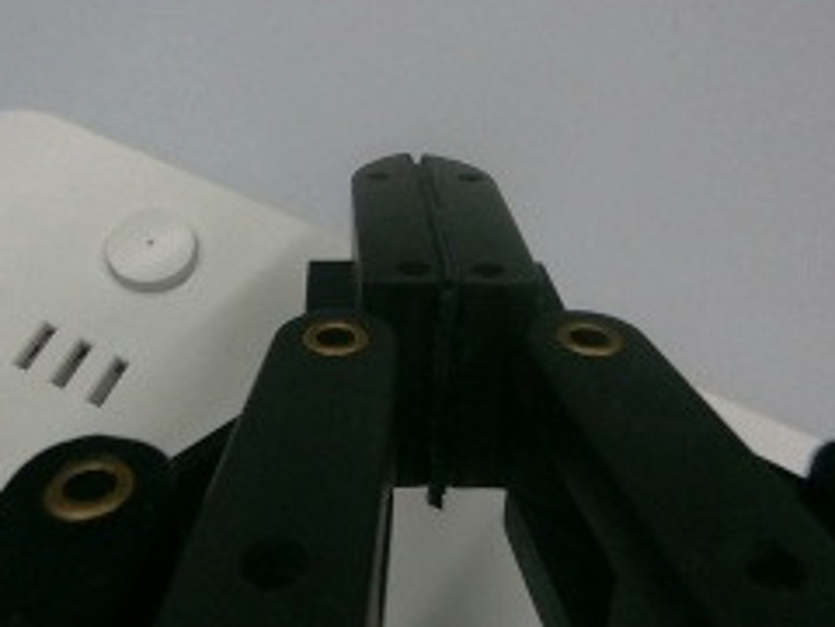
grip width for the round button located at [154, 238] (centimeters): 1.4
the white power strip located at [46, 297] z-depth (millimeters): 117
